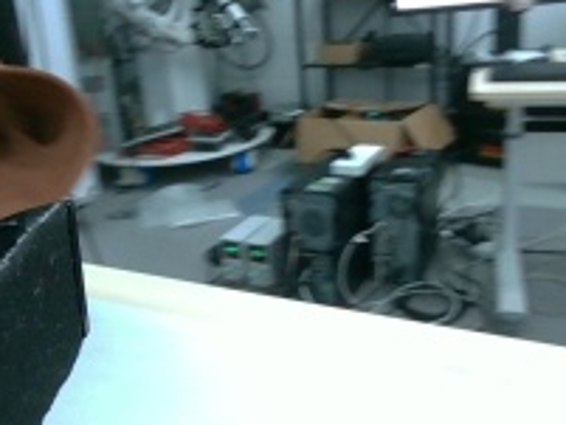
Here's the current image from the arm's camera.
1. For the log: distance between the spot at pixel column 99, row 218 and the spot at pixel column 553, row 201?
A: 1.95 m
B: 1.20 m
A
2. hey which is further back, the spot at pixel column 378, row 223 or the spot at pixel column 99, row 218
A: the spot at pixel column 99, row 218
B: the spot at pixel column 378, row 223
A
3. Report the depth value at the spot at pixel column 553, row 201.
A: 2.54 m
B: 1.61 m
A
4. Need depth of the spot at pixel column 342, row 111 from the camera.
A: 5.43 m
B: 3.03 m
B
